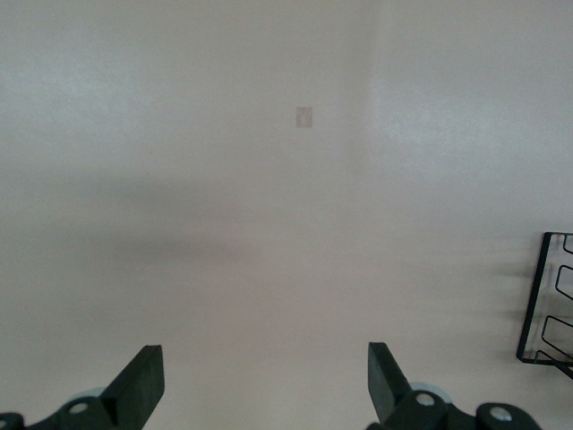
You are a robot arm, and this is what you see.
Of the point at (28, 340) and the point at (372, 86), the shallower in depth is the point at (372, 86).
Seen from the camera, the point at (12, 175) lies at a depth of 52.6 cm.
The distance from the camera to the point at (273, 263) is 55.6 cm.
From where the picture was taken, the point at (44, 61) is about 49.4 cm away.
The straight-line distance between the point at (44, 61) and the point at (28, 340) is 45.0 cm.
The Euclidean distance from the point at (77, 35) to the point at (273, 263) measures 43.7 cm.
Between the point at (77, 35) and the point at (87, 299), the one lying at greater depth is the point at (87, 299).
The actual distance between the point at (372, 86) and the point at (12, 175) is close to 55.9 cm.
